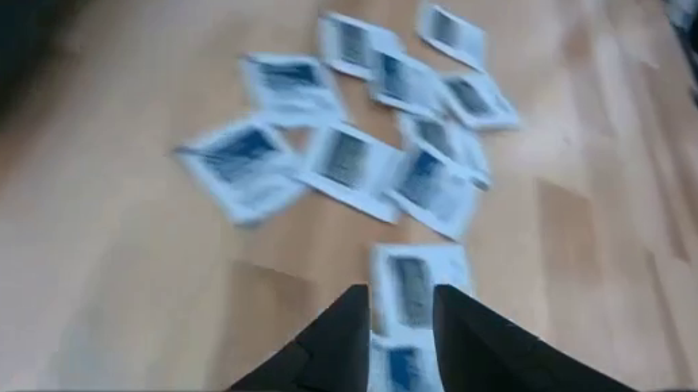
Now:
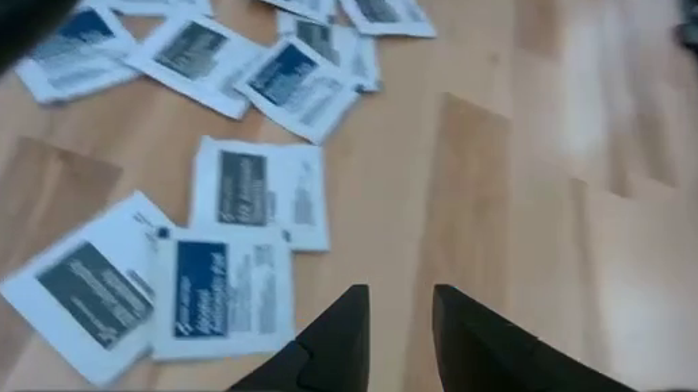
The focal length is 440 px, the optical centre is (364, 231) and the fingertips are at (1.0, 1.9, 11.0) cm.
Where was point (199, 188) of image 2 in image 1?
[383, 295]
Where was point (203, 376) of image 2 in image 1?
out of view
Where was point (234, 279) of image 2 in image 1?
[427, 377]
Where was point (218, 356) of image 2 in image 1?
out of view
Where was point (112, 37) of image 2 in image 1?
[279, 152]
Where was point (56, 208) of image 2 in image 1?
[276, 328]
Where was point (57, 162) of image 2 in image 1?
[264, 284]
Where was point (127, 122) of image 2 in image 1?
[310, 236]
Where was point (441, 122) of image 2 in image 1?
[541, 208]
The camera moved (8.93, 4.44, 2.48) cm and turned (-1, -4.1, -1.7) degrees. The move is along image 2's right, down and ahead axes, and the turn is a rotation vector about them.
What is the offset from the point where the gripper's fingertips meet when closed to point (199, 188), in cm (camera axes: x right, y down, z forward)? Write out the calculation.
Match in image 1: (383, 295)
Lens distortion: small
Without the rotation = (383, 295) rotated by (1, 4.1, 1.7) degrees = (413, 289)
Parallax in x = 413 - 199 = 214 px
Pixels from centre = 413 - 364 = 49 px
Depth = (focal length * move right - pixels from centre * move ahead) / parallax = (440 * 8.93 - 49 * 2.48) / 214 = (3929.2 - 121.52) / 214 = 3807.68 / 214 = 17.8 cm
Right of the camera = (x - centre x) * depth / focal length = (199 - 364) * 17.8 / 440 = -6.7 cm
Down from the camera = (y - centre y) * depth / focal length = (188 - 231) * 17.8 / 440 = -1.7 cm
Offset = (right, down, depth) - fingertips = (-6.7, -1.7, 17.8) - (1.0, 1.9, 11.0) = (-7.7, -3.6, 6.8) cm
Would closing now pinch that exact spot? no
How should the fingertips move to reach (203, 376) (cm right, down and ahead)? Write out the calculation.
Match in image 1: out of view, so can't triangulate
Depth: about 15.1 cm
Right of the camera = (x - centre x) * depth / focal length = (203 - 364) * 15.1 / 440 = -5.5 cm
Down from the camera = (y - centre y) * depth / focal length = (376 - 231) * 15.1 / 440 = 5.0 cm
Offset = (right, down, depth) - fingertips = (-5.5, 5.0, 15.1) - (1.0, 1.9, 11.0) = (-6.5, 3.1, 4.1) cm
Would closing now pinch that exact spot? no
